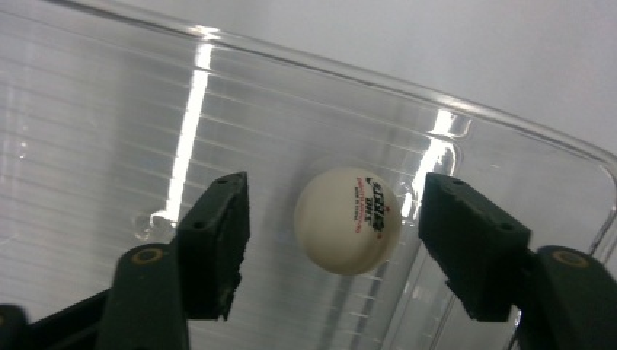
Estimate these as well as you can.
1. Compare the depth of the spot at (136, 43) and the spot at (204, 295); which is closer to the camera?
spot at (204, 295)
2. Compare the depth of the spot at (492, 289) and the spot at (198, 178); which is closer to the camera?
spot at (492, 289)
3. How far does the spot at (2, 181) lie from the point of view of this shot (millimeters)?
155
4. I want to know how far the spot at (392, 266) is from the camera. Use millimeters.
155
5. how far apart the spot at (198, 178) and the spot at (136, 43)
Use millimeters.
66
6. Estimate the camera's range to the spot at (569, 178). Use millimeters.
145
